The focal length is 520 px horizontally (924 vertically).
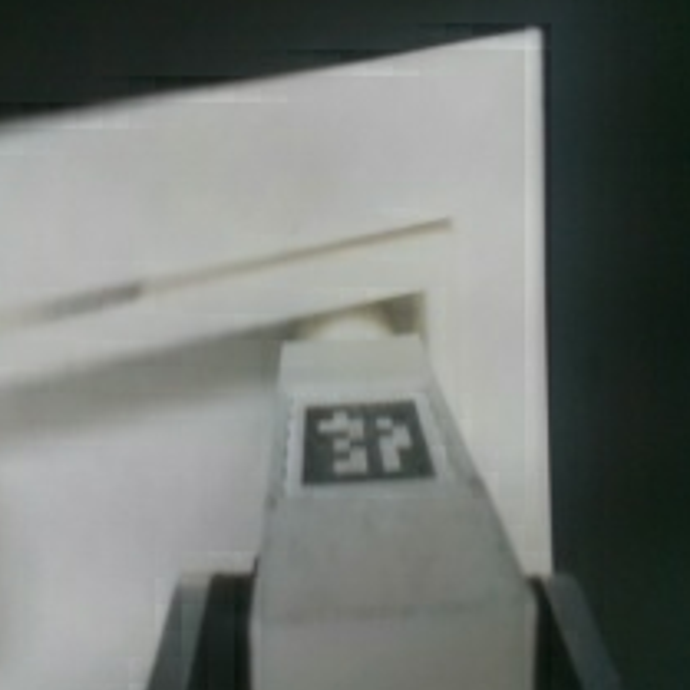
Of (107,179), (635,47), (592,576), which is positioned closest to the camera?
(107,179)

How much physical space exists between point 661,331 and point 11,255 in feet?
0.541

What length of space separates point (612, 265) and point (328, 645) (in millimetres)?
118

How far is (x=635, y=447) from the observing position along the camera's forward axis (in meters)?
0.153

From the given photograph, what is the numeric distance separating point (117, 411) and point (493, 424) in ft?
0.322

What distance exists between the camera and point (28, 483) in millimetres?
144

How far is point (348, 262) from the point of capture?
0.113 metres

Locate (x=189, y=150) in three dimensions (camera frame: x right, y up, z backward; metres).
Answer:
(-0.032, 0.023, -0.109)

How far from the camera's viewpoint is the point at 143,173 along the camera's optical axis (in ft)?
0.357

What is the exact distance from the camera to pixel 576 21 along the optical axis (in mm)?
136

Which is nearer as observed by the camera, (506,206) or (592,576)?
(506,206)

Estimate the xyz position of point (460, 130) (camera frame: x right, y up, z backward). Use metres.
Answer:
(0.024, 0.026, -0.110)

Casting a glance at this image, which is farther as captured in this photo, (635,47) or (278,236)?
(635,47)

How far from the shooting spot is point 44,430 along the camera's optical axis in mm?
142

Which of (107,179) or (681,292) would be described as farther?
(681,292)

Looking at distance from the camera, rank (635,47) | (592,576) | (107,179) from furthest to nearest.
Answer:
(592,576)
(635,47)
(107,179)

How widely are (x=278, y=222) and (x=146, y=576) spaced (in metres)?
0.076

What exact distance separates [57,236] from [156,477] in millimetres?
49

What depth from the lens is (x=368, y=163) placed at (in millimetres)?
110

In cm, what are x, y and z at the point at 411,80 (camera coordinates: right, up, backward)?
(1.4, 3.1, -10.8)

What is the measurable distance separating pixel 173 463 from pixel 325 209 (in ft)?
0.212

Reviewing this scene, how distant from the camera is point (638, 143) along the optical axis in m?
0.141

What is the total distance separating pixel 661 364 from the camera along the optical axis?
5.90 inches
